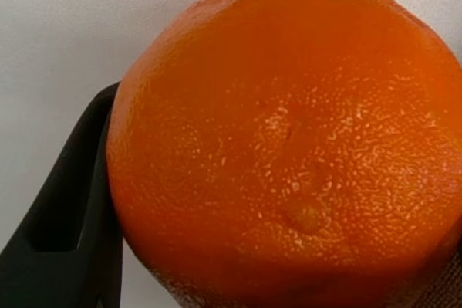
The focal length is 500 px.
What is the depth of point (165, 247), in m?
0.08
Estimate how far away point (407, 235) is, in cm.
7.5
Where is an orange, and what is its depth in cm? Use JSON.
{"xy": [297, 133], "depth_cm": 7.3}
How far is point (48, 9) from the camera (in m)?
0.13
